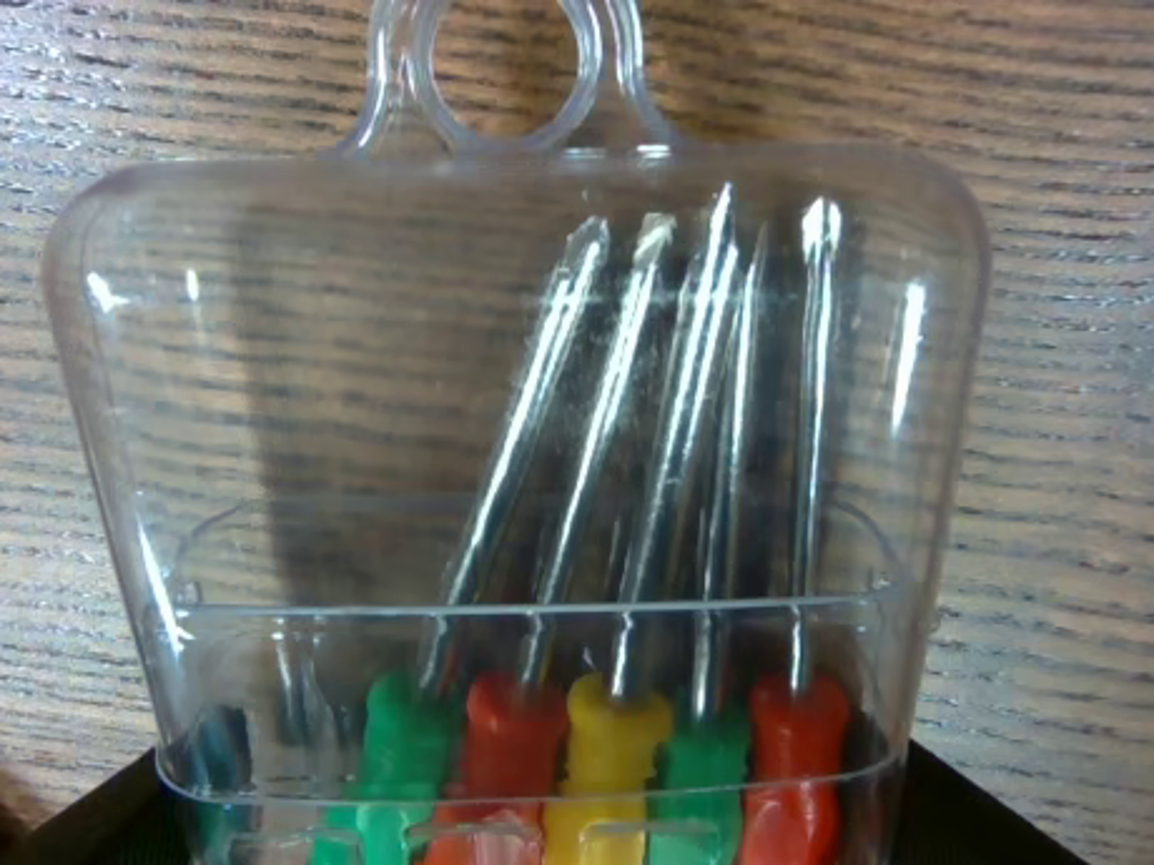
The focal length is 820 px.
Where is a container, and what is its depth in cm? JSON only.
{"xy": [520, 389], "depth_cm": 8.3}
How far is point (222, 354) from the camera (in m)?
0.084
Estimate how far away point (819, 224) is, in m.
0.076
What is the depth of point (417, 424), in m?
0.085
